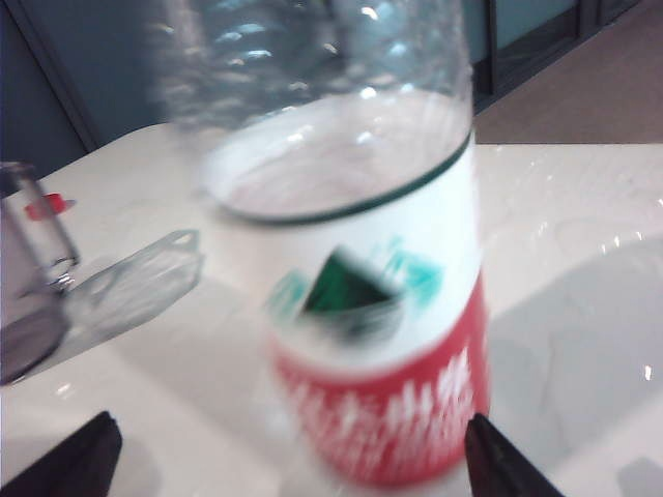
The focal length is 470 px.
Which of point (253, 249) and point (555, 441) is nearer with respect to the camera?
point (253, 249)

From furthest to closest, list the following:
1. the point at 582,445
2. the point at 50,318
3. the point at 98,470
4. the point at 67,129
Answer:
the point at 67,129 > the point at 50,318 > the point at 582,445 > the point at 98,470

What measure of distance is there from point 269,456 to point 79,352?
15.0cm

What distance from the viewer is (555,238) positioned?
266 millimetres

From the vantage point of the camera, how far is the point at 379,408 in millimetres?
116

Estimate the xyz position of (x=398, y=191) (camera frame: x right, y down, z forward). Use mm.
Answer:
(11, -10, 87)

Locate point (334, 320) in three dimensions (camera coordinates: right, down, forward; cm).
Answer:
(-0.1, 1.6, 10.0)

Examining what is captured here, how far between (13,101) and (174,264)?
44.51 inches

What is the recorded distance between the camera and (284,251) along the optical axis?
0.305 ft

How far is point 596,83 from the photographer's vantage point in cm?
242.5

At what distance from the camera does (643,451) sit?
0.534 feet

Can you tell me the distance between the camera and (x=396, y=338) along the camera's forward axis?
0.339 ft

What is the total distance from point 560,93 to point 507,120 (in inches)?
14.72

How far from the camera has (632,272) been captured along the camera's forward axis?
0.763 ft

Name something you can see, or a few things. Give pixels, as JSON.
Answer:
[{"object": "mineral water bottle", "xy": [357, 312]}]

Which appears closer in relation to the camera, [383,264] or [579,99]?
[383,264]

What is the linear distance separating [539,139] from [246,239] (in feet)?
7.343

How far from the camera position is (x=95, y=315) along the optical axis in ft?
0.999
